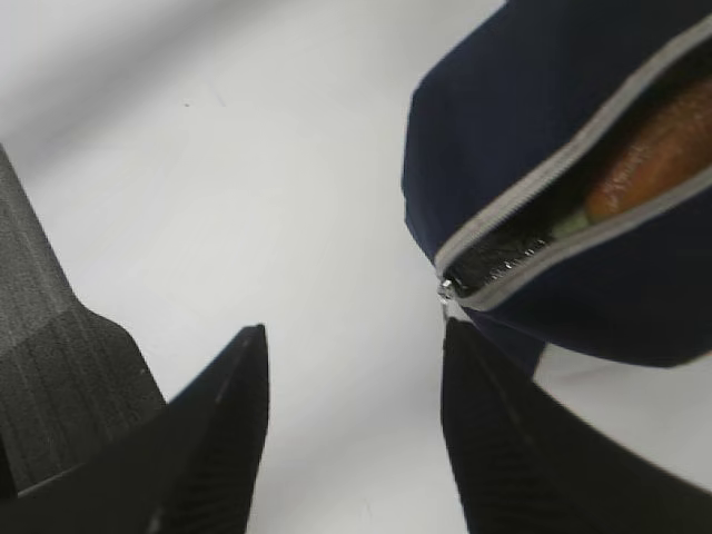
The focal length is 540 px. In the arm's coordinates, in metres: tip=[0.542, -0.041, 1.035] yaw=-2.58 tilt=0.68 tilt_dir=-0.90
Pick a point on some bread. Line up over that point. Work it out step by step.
Bread: pixel (656, 150)
Where the gripper would land: (380, 377)
Offset right in the picture: about 0.138 m
Offset up in the picture: about 0.103 m
Picture right, in the arm's axes = (cos(yaw), sin(yaw)) = (cos(-2.58), sin(-2.58)) = (-0.846, -0.533)
Picture up, in the arm's axes = (-sin(yaw), cos(yaw)) = (0.533, -0.846)
Move = offset right * picture right + offset up * picture up = 0.138 * (-0.846, -0.533) + 0.103 * (0.533, -0.846) = (-0.062, -0.161) m
New position = tip + move = (0.542, -0.041) + (-0.062, -0.161) = (0.480, -0.202) m
Distance to move = sqrt((-0.062)^2 + (-0.161)^2) = 0.173 m
Lined up before moving (within 0.02 m)? 0.173 >= 0.02, so no
